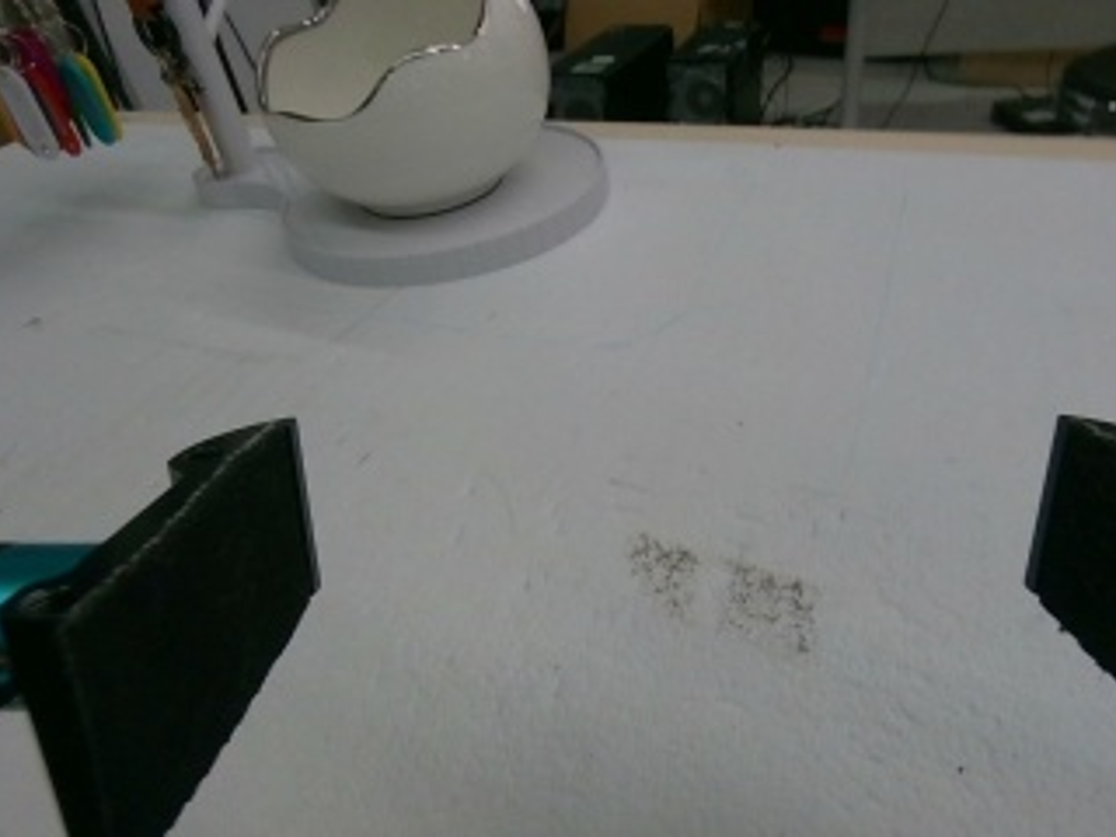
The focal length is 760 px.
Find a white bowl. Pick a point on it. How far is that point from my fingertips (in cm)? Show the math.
Where the fingertips would meet: pixel (649, 461), depth: about 11.2 cm
White bowl: pixel (402, 78), depth: about 29.7 cm
Forward = object depth - fingertip depth = 29.7 - 11.2 = 18.5 cm
Right of the fingertips: about -8.2 cm
Down from the fingertips: about -14.0 cm
Total distance = sqrt(forward^2 + right^2 + down^2) = sqrt(18.5^2 + (-8.2)^2 + (-14.0)^2) = 24.6 cm
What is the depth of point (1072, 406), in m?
0.230
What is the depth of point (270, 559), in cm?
8.2
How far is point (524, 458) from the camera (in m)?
0.241
